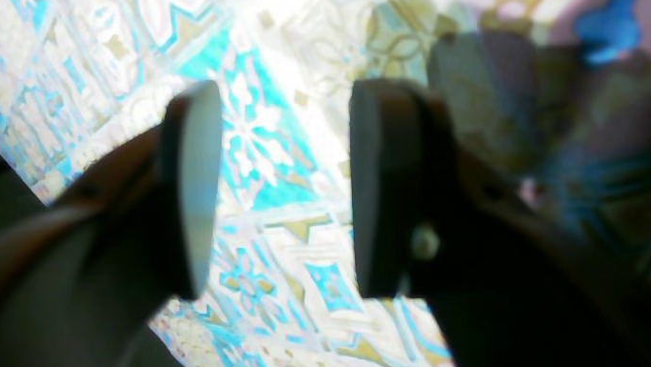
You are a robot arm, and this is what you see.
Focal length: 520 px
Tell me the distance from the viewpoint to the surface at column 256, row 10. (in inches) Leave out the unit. 7.8
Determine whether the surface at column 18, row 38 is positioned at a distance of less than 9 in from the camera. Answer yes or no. No.
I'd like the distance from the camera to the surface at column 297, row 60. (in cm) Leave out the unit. 19.6
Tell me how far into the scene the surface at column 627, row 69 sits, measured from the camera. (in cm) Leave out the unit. 11.6
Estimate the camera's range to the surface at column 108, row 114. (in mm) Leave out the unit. 367
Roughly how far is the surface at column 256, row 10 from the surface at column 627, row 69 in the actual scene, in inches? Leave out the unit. 5.2
